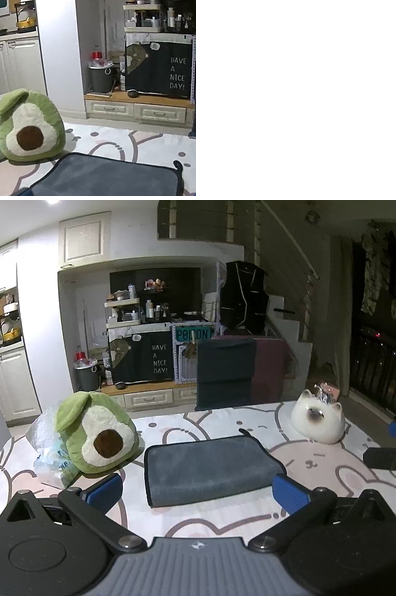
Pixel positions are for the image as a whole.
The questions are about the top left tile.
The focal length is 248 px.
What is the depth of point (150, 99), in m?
2.308
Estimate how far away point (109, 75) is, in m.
2.394
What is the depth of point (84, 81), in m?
2.423
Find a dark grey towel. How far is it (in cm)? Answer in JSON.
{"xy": [114, 191], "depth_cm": 50.4}
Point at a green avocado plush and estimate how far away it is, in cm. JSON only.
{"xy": [30, 129], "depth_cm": 59.8}
